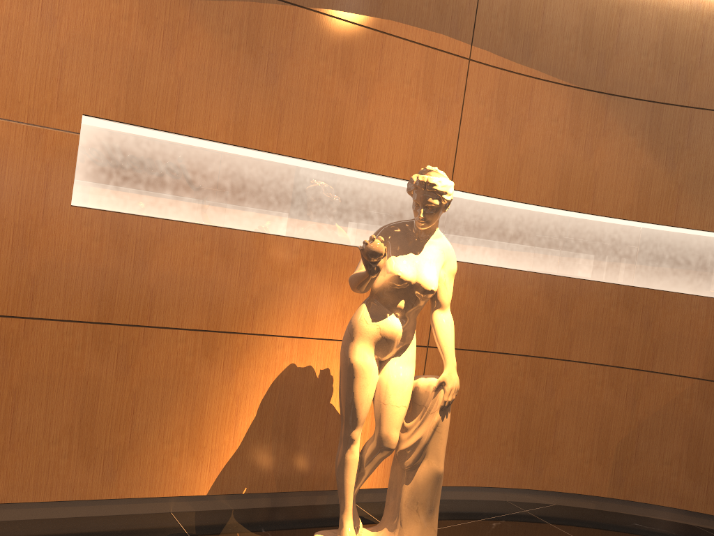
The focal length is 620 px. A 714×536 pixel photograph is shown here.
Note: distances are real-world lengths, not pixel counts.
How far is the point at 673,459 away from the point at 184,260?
3212 millimetres

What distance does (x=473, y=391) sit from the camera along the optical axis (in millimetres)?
3721

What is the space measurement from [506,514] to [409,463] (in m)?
1.22

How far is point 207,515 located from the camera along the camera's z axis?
312 centimetres

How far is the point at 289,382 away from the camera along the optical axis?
10.6ft

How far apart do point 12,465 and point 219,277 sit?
1.22 meters

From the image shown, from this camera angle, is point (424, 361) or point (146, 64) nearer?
point (146, 64)

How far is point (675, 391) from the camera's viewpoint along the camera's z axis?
388 centimetres

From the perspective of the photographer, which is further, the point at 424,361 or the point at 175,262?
the point at 424,361

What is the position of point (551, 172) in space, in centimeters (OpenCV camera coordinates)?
(119, -58, 377)

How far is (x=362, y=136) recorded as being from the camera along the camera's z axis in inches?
130

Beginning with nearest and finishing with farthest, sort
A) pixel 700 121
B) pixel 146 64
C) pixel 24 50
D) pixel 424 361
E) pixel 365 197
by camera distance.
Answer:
1. pixel 24 50
2. pixel 146 64
3. pixel 365 197
4. pixel 424 361
5. pixel 700 121

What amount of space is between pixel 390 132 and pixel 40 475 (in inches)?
94.0

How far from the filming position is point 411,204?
3.46 metres

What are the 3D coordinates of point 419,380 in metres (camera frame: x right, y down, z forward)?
(0.29, 0.52, 2.88)

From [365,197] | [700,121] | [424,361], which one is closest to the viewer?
[365,197]

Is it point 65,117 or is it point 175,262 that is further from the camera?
point 175,262

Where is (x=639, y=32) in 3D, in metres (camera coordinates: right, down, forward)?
(1.74, -1.45, 3.81)

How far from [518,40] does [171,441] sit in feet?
9.63

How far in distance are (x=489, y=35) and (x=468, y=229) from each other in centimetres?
112

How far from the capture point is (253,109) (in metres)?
3.04

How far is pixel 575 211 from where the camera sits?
381 cm

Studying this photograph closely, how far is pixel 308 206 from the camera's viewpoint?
10.5 feet
